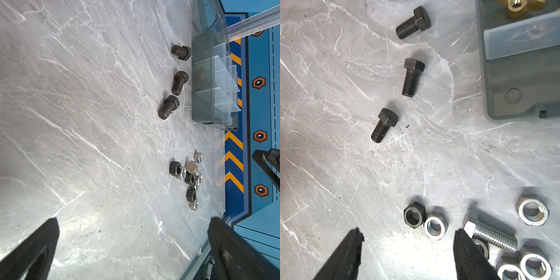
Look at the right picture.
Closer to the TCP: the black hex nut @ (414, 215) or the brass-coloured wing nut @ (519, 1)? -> black hex nut
